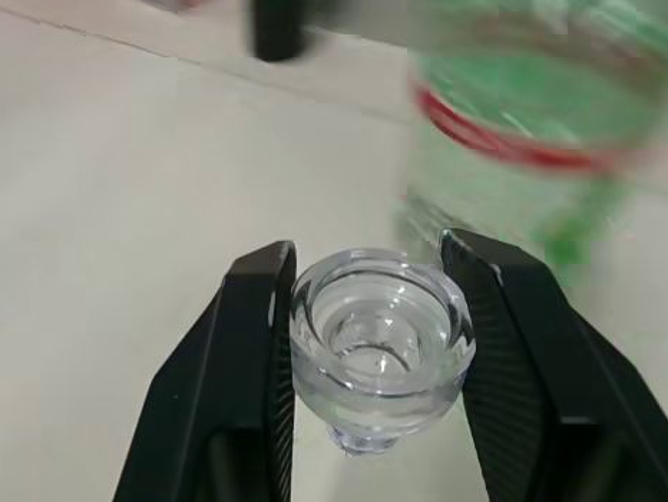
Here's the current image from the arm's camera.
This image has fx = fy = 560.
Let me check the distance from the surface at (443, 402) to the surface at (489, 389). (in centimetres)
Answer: ~0.7cm.
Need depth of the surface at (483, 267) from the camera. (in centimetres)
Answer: ~8.1cm.
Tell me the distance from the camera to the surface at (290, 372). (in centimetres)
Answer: ~8.3cm.
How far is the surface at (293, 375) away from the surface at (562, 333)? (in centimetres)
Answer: ~3.8cm.
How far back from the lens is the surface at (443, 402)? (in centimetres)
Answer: ~8.0cm.
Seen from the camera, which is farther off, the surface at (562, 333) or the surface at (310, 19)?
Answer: The surface at (310, 19).
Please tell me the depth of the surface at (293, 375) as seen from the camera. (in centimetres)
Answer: ~8.5cm.
